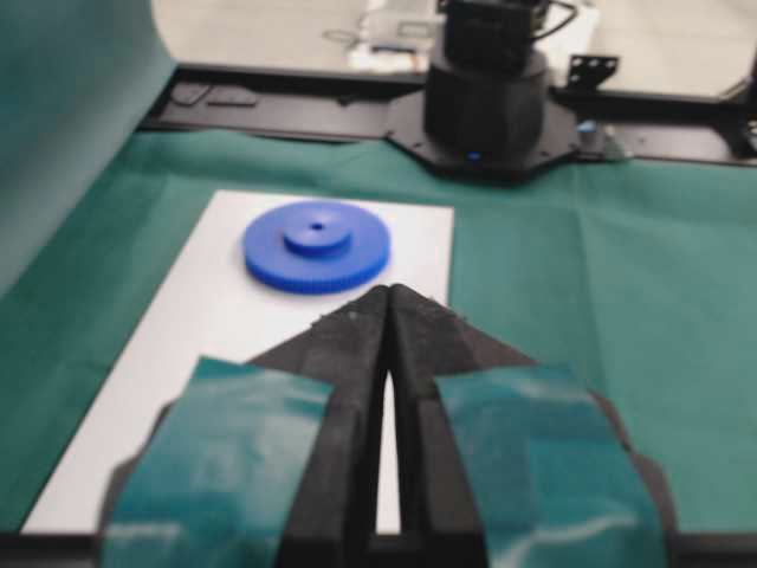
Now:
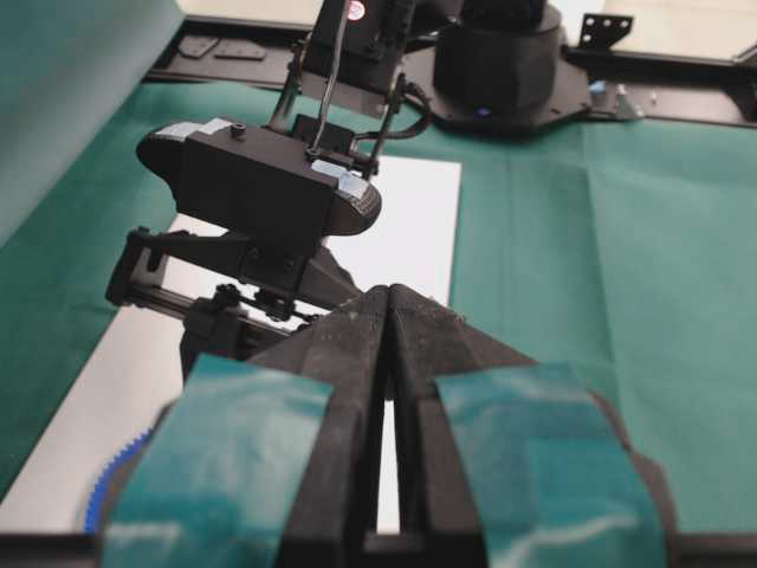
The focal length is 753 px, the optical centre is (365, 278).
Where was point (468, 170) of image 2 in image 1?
[461, 216]
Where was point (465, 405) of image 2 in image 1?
on the gripper
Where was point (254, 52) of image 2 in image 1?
[246, 98]
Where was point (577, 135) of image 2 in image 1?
[568, 177]
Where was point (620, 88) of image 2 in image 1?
[608, 128]
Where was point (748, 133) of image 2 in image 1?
[738, 171]
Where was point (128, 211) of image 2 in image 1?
[123, 263]
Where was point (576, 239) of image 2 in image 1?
[569, 283]
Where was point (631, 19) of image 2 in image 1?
[617, 59]
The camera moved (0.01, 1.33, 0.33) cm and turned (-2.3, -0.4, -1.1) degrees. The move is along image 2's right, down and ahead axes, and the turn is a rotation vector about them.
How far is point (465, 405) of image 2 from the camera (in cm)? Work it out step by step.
Match in image 1: it moves with the camera, so can't triangulate
Depth by eye: about 8.0 cm
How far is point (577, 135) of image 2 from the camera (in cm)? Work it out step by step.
Match in image 1: (568, 177)
Lens distortion: small
Corrected for the turn = (568, 177) rotated by (2.3, 0.4, 1.1) degrees = (577, 150)
Disparity in y = 150 - 135 = 15 px
Pixels from centre = 150 - 278 = -128 px
Depth = (focal length * move down - pixels from centre * move ahead) / disparity = (753 * 1.33 - (-128) * 0.33) / 15 = (1001.49 - (-42.24)) / 15 = 1043.73 / 15 = 69.6 cm
